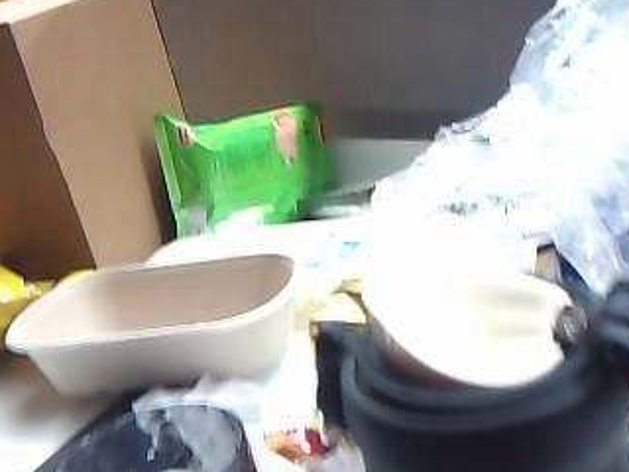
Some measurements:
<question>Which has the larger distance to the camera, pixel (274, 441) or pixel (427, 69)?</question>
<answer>pixel (427, 69)</answer>
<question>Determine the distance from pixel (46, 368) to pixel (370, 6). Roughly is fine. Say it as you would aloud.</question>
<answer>forty-one centimetres</answer>
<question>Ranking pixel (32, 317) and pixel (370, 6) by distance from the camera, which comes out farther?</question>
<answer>pixel (370, 6)</answer>
